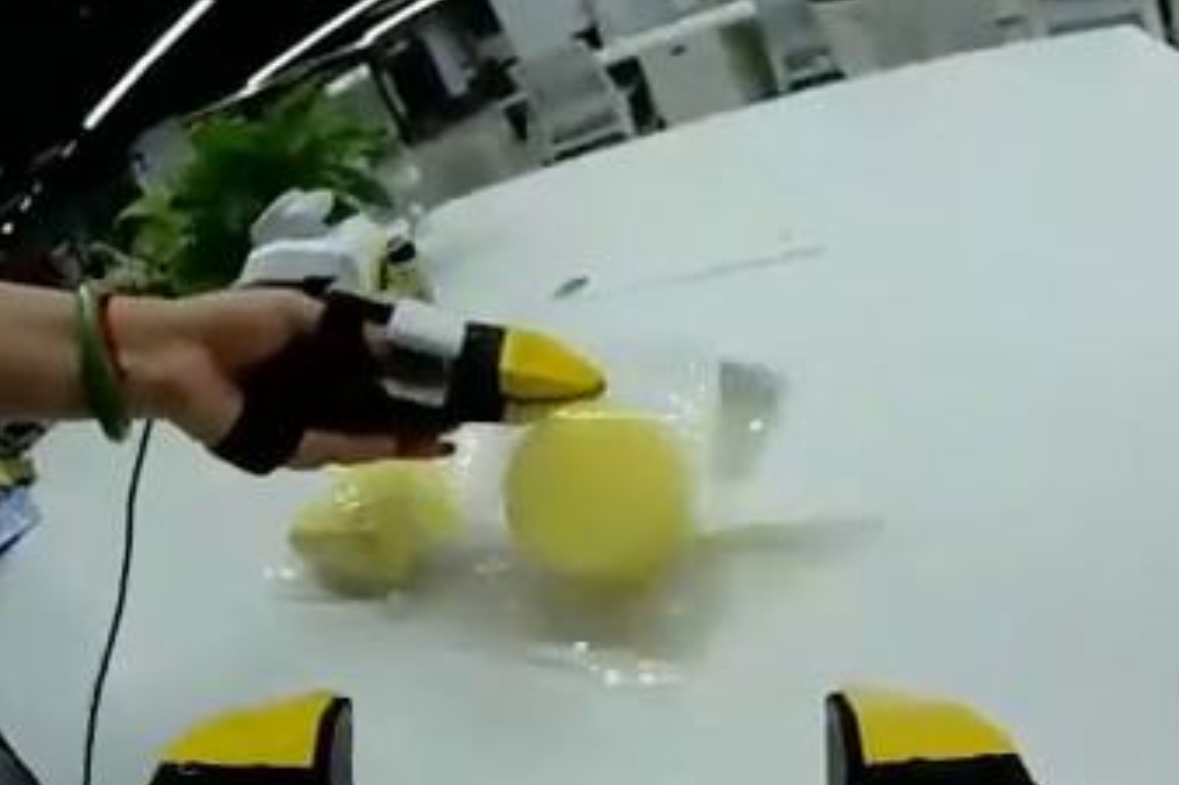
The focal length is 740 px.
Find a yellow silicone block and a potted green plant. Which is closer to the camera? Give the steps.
Yellow silicone block: at (601, 476), depth: about 31.5 cm
Potted green plant: at (298, 137), depth: about 86.0 cm
Depths: 31.5 < 86.0
Closer to the camera: yellow silicone block
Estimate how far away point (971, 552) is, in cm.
25.7
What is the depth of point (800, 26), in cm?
281.9
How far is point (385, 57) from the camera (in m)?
5.135
